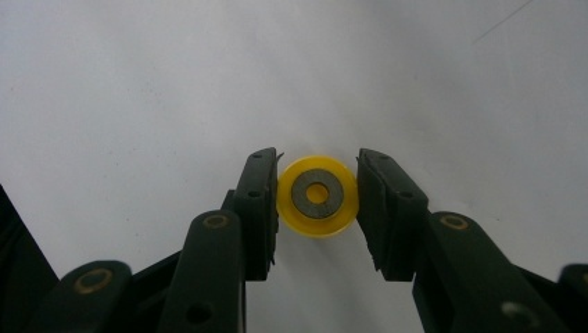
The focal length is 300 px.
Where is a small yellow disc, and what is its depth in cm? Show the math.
Location: (323, 226)
Edges: (317, 156), (317, 236)
Size in the image = 236 − 156 = 80 px
Real size ≈ 2.6 cm
Depth = focal length × real size / size in the image = 300 × 2.6 / 80 = 9.8 cm
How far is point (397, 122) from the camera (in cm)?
13.0
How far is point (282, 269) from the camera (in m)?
0.13
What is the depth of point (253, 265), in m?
0.08
